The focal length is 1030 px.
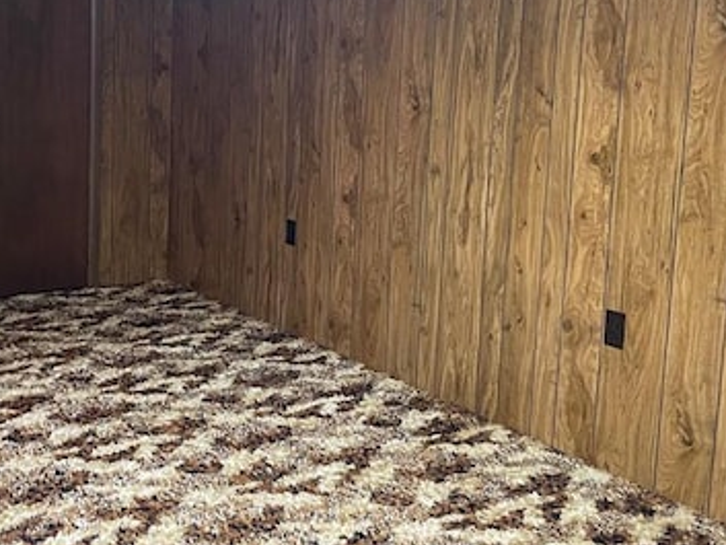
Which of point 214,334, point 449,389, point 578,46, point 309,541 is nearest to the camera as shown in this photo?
point 309,541

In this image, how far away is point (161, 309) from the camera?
16.8ft

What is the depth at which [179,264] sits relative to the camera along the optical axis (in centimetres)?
559

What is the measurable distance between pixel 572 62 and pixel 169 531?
1.94 meters

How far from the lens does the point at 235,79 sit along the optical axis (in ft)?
16.4

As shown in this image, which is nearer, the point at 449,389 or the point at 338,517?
the point at 338,517

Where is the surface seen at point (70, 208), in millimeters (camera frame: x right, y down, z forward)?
(-1538, -332, 5329)

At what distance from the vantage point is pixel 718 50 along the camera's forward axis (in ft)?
9.92

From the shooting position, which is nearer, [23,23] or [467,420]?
[467,420]

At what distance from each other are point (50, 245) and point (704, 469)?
11.3 feet

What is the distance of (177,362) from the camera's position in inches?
170

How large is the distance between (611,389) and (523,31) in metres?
1.23

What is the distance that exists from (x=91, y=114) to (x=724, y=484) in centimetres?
355

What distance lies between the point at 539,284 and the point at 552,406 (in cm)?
41

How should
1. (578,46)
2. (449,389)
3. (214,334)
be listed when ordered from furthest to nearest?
(214,334) > (449,389) > (578,46)

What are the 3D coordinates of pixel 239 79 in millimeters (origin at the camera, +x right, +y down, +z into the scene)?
(-600, -943, 4962)

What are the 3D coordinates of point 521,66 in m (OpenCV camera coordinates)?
(0.54, -0.71, 3.59)

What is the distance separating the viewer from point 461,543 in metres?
2.94

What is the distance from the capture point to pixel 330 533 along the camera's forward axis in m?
2.94

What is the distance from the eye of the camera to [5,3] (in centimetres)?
487

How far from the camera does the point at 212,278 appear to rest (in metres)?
5.34

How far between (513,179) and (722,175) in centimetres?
80

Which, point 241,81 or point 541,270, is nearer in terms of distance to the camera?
point 541,270
